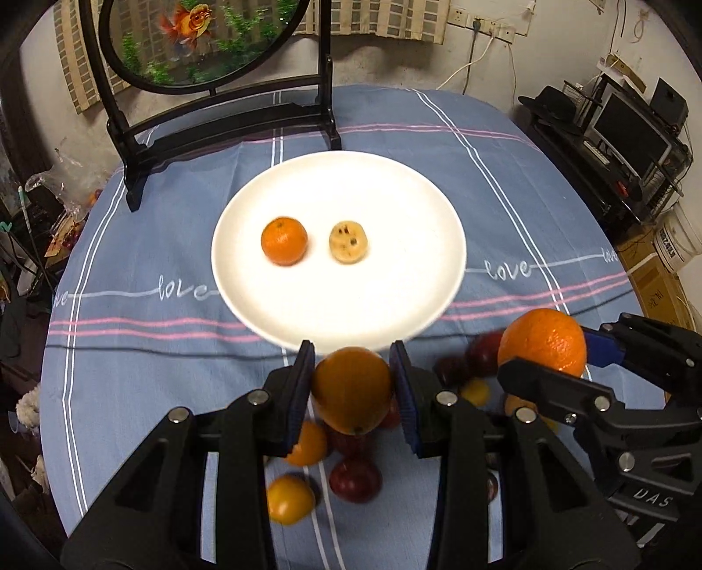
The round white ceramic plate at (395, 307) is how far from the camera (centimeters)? ~24.3 cm
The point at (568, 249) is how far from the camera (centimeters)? ~28.8 cm
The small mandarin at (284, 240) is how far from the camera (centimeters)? ~23.8 cm
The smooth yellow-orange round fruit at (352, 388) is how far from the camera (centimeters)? ~9.5 cm
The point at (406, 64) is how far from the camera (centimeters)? ~79.2 cm
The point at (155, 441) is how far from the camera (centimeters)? ~4.9 cm
